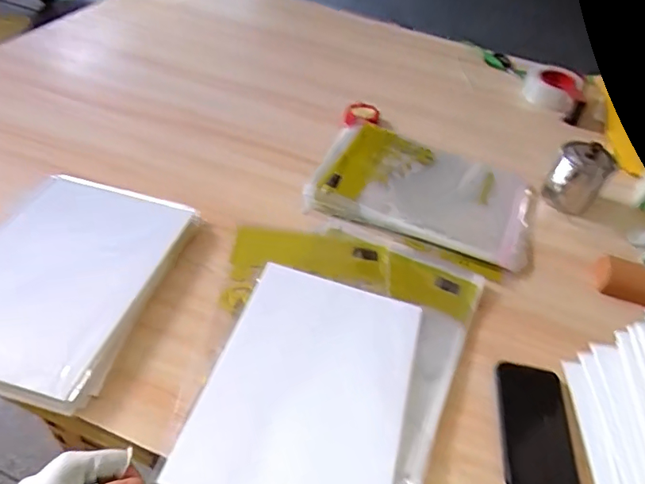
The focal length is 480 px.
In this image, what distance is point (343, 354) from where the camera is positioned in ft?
1.796

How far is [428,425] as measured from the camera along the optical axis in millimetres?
512

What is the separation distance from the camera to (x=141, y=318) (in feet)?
1.850

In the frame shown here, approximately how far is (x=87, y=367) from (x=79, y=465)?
4.08 inches

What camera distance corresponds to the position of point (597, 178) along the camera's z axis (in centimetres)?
74.9

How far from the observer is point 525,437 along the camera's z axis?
0.692 metres

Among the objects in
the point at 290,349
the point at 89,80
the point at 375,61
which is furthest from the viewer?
the point at 375,61

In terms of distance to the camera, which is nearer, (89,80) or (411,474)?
(411,474)

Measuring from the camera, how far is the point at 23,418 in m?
1.236

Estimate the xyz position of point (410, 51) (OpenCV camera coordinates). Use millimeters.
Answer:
(195, -420, 1068)

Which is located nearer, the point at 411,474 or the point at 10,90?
the point at 411,474

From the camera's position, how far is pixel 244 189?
0.794 m

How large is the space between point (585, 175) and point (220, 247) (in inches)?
22.31

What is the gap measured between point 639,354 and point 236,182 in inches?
23.57

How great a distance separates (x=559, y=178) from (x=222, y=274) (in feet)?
1.775

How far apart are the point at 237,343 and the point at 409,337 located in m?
0.203

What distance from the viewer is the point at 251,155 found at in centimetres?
84.0

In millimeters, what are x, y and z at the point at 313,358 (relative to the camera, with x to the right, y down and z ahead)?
(-10, 130, 540)

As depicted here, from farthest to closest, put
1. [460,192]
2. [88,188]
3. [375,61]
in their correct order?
[375,61] > [460,192] > [88,188]

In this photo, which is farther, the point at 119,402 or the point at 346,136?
the point at 346,136

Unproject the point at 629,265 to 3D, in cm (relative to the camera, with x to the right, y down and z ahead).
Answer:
(42.2, 3.2, 66.4)

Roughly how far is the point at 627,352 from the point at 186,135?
0.709 meters

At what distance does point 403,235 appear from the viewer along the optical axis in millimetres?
721
